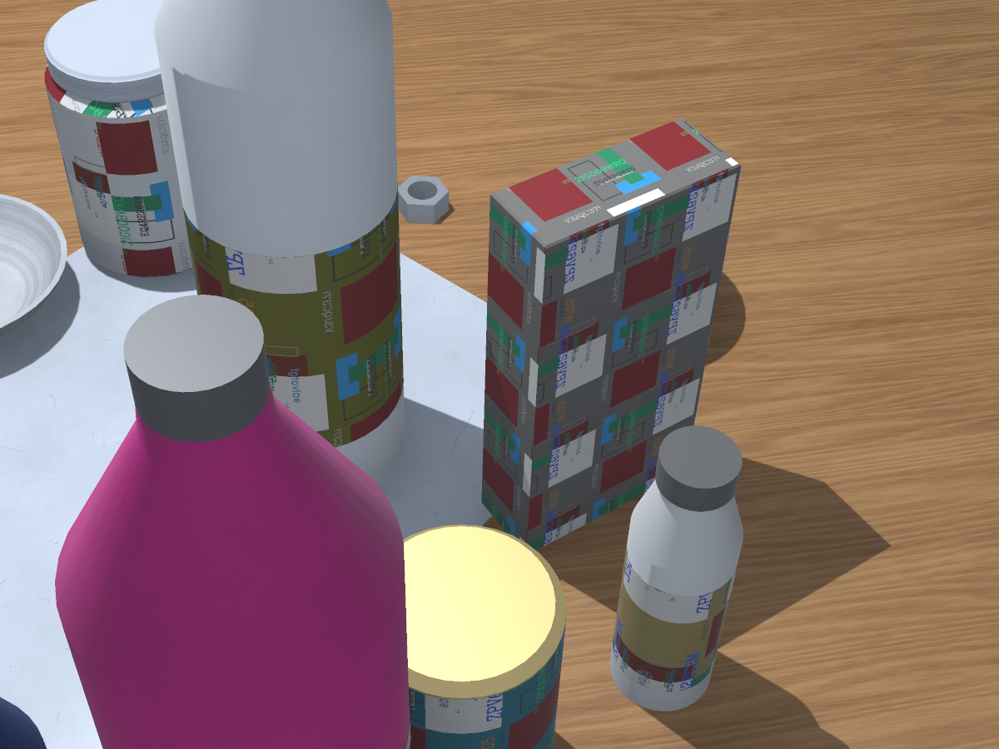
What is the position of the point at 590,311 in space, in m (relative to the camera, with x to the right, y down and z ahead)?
(0.036, -0.025, 0.573)

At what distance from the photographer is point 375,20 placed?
0.533 m

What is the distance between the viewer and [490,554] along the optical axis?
52.9 cm

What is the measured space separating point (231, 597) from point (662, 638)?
0.276m

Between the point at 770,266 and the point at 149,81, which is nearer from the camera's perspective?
the point at 149,81

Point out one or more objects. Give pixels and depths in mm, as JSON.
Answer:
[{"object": "jar", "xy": [117, 136], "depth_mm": 713}, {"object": "can", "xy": [481, 640], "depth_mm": 504}]

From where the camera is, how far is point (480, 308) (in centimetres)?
77.8

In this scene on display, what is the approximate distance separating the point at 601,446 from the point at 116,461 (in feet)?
1.076

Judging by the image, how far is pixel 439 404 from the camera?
729mm

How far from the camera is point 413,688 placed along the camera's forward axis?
49.5 centimetres

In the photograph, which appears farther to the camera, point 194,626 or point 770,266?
point 770,266

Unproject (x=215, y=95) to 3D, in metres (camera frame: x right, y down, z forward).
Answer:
(-0.101, -0.099, 0.519)

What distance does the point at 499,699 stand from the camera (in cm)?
49.7

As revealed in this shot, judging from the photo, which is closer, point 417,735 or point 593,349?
point 417,735

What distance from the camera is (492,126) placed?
35.07 inches

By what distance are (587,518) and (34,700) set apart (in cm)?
25.2

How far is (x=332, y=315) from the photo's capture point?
59.8 cm

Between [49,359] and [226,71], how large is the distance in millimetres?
283
